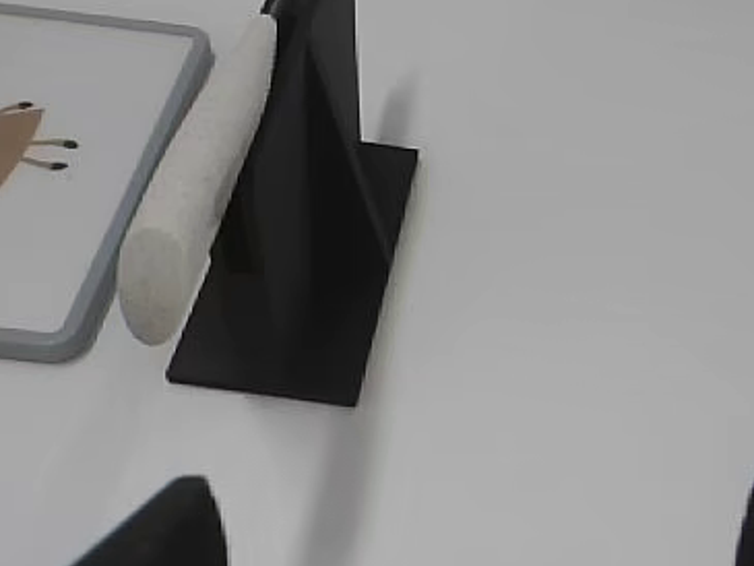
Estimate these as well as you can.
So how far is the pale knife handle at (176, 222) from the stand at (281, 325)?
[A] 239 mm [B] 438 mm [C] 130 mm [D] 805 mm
[C] 130 mm
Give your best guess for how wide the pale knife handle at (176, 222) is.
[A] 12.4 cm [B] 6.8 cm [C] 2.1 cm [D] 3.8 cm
[C] 2.1 cm
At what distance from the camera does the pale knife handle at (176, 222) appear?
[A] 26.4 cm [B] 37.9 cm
[A] 26.4 cm
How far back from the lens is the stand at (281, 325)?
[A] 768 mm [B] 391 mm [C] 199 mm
[B] 391 mm
